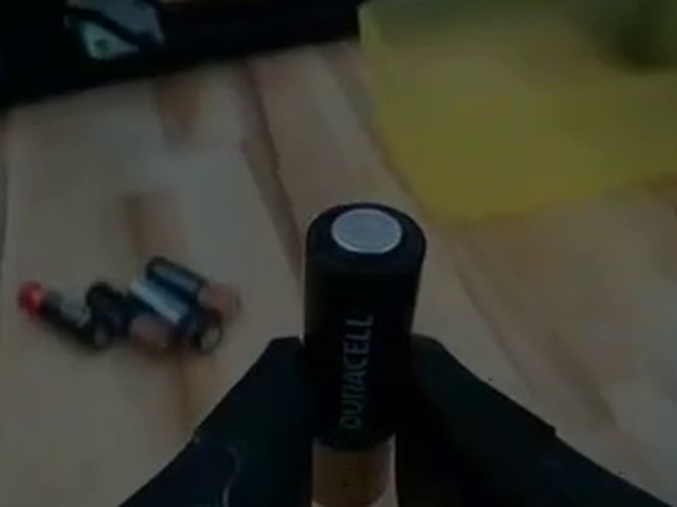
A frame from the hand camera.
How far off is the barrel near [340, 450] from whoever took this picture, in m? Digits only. 0.10
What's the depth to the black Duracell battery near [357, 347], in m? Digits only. 0.09
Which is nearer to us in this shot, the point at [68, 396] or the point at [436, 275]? point at [68, 396]
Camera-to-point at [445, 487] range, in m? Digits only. 0.08
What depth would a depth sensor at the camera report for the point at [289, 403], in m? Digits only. 0.08
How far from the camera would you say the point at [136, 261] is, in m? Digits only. 0.36
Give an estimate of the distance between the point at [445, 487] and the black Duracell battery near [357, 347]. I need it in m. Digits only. 0.02
